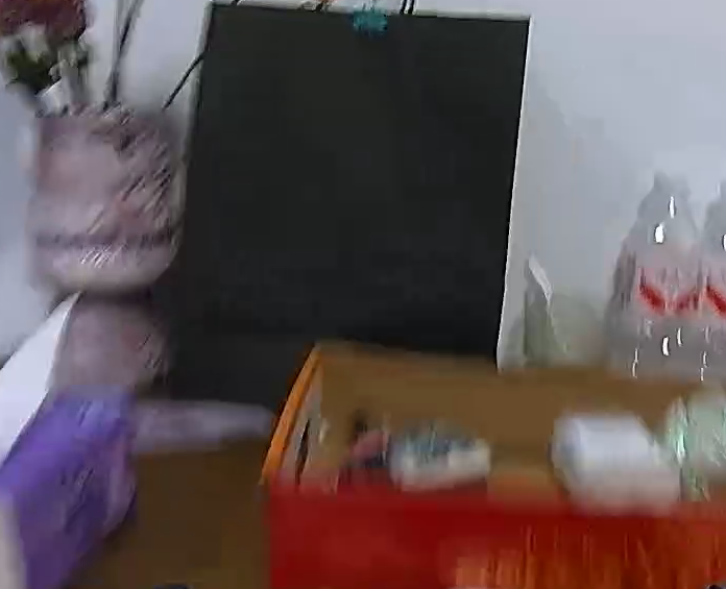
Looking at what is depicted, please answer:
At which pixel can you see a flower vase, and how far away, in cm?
(105, 213), 60.7 cm

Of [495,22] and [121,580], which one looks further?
[495,22]

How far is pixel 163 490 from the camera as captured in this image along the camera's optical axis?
1.558 ft

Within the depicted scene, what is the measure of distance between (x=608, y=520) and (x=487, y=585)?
0.213 feet

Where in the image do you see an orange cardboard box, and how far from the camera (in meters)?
(538, 557), 0.338 meters

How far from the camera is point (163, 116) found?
0.629 m

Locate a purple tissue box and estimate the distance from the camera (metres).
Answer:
(6,505), 0.301 metres

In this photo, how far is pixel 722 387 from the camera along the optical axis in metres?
0.522

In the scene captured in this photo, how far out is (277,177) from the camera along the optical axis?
0.588 m

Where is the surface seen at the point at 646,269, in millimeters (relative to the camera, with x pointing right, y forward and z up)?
(237, 628, 25)

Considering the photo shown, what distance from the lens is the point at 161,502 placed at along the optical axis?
0.458m

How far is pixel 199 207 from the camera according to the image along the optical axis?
0.593 meters

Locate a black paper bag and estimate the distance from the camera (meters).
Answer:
(351, 181), 0.584 meters

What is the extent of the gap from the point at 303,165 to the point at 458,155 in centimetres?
11.6

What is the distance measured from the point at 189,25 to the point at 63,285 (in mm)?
264

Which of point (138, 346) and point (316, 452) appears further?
point (138, 346)

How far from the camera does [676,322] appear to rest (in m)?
0.627

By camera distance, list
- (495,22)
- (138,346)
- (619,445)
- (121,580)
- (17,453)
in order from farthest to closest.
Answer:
(138,346), (495,22), (619,445), (121,580), (17,453)

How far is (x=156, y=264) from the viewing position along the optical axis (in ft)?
2.071

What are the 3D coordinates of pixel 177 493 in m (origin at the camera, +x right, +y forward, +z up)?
(-0.119, 0.472, -0.122)

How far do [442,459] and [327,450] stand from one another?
96 mm
